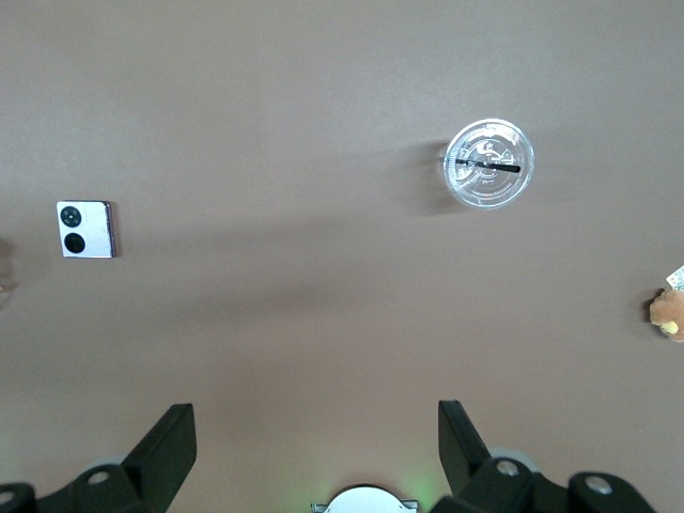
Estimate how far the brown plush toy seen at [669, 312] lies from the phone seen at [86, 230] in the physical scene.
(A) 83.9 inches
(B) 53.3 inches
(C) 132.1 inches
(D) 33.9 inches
(D)
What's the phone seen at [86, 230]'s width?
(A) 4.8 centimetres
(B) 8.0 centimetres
(B)
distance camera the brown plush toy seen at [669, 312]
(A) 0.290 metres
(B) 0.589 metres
(B)
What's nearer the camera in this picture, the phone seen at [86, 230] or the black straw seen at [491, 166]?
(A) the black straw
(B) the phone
(A)
